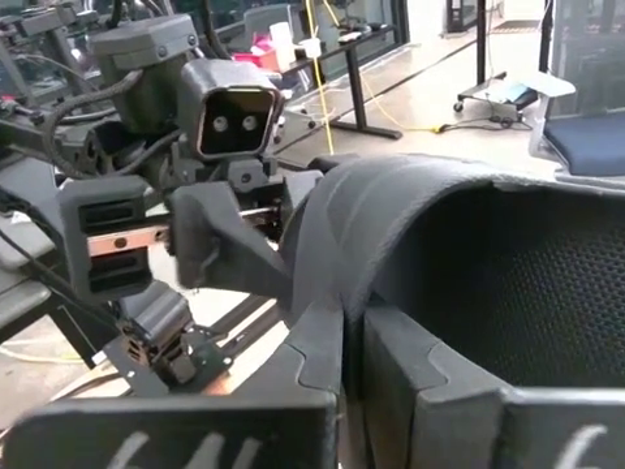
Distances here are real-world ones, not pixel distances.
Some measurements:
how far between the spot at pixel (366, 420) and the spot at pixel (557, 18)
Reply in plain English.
In the real scene, the spot at pixel (366, 420) and the spot at pixel (557, 18) are separated by 95.7 in, point to point.
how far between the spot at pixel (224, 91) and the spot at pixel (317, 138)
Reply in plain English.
In the real scene, the spot at pixel (224, 91) and the spot at pixel (317, 138) are separated by 142.2 in, point to point.
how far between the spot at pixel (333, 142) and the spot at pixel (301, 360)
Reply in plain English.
In the real scene, the spot at pixel (333, 142) and the spot at pixel (301, 360) are separated by 144.1 in, point to point.
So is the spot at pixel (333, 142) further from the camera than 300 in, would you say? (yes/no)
No.
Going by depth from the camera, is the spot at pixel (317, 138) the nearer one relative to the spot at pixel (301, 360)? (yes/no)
No.
